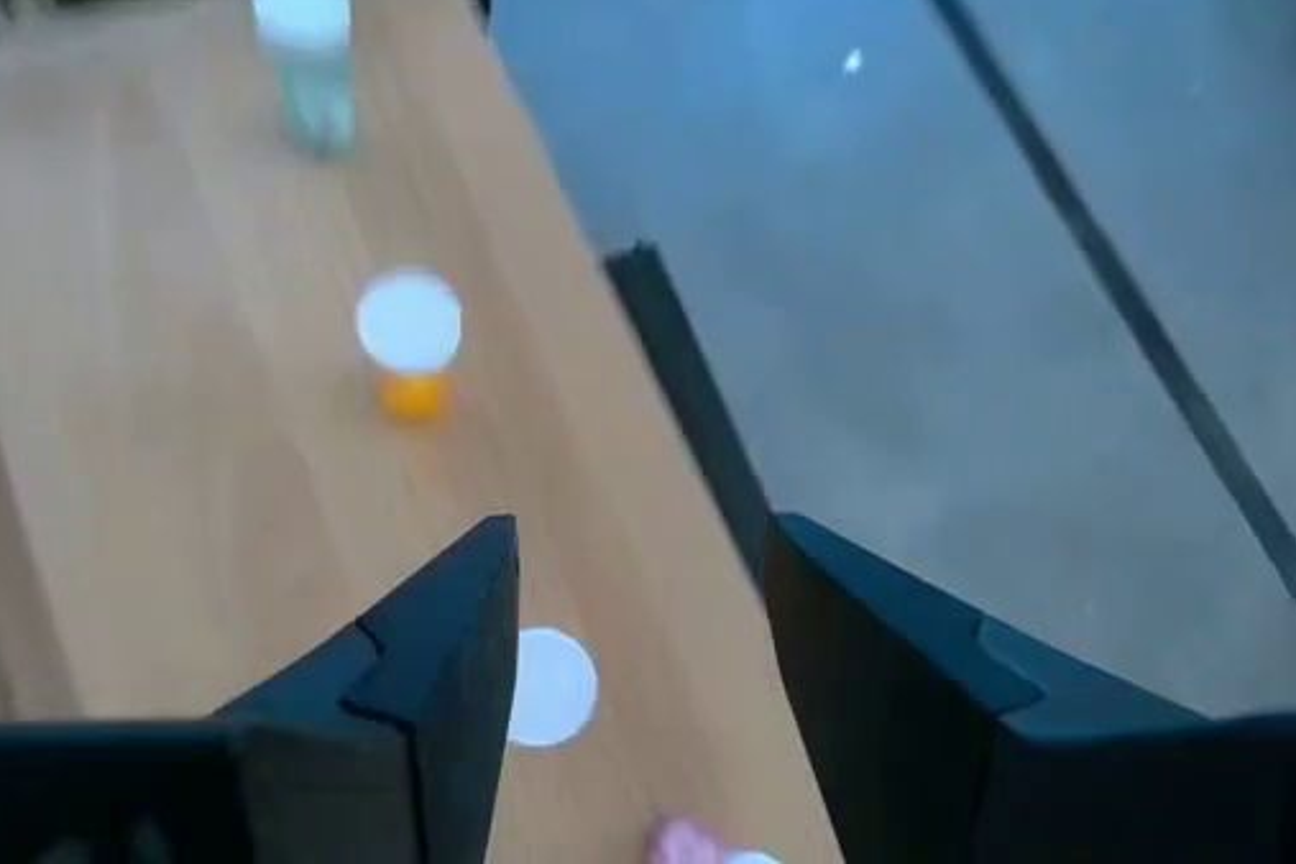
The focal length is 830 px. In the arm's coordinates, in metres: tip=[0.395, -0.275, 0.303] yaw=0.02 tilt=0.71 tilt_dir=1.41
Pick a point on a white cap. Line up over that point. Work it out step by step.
White cap: pixel (553, 686)
Going straight down, the gripper lands at: (529, 632)
Gap right in the image ≈ 0.000 m
Gap up in the image ≈ -0.016 m
Image right, in the arm's axes = (cos(yaw), sin(yaw)) = (cos(0.02), sin(0.02)) = (1.000, 0.020)
Image up, in the arm's axes = (-sin(yaw), cos(yaw)) = (-0.020, 1.000)
Move = gap right * image right + gap up * image up = 0.000 * (1.000, 0.020) + (-0.016) * (-0.020, 1.000) = (0.000, -0.016) m
Goal = tip + move = (0.395, -0.275) + (0.000, -0.016) = (0.395, -0.291) m
Distance to move = sqrt(0.000^2 + (-0.016)^2) = 0.016 m
Lined up before the move (within 0.02 m)? 0.016 < 0.02, so yes
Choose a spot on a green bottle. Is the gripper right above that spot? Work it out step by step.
Green bottle: pixel (305, 47)
Going straight down, the gripper lands at: (529, 632)
Gap right in the image ≈ -0.075 m
Gap up in the image ≈ 0.155 m
Image right, in the arm's axes = (cos(yaw), sin(yaw)) = (cos(0.02), sin(0.02)) = (1.000, 0.020)
Image up, in the arm's axes = (-sin(yaw), cos(yaw)) = (-0.020, 1.000)
Move = gap right * image right + gap up * image up = -0.075 * (1.000, 0.020) + 0.155 * (-0.020, 1.000) = (-0.078, 0.153) m
Goal = tip + move = (0.395, -0.275) + (-0.078, 0.153) = (0.317, -0.122) m
Distance to move = sqrt((-0.078)^2 + 0.153^2) = 0.172 m
Lined up (within 0.02 m)? 0.172 >= 0.02, so no
